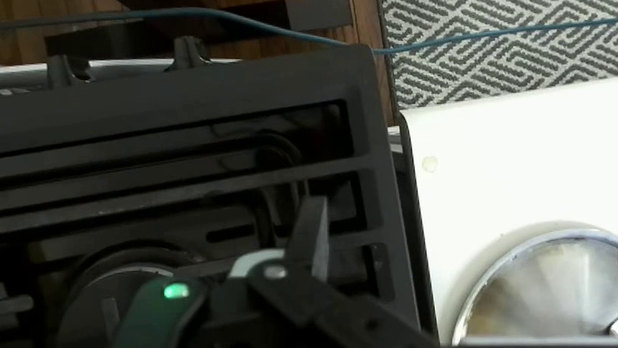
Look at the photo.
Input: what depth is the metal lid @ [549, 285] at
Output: 41.5 centimetres
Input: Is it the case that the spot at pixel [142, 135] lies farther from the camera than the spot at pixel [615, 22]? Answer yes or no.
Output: No
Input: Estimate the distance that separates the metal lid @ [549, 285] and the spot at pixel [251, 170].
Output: 24.5 centimetres
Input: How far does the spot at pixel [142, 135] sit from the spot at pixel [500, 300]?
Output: 28.9 centimetres
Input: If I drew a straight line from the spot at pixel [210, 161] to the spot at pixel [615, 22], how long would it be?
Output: 137.2 centimetres
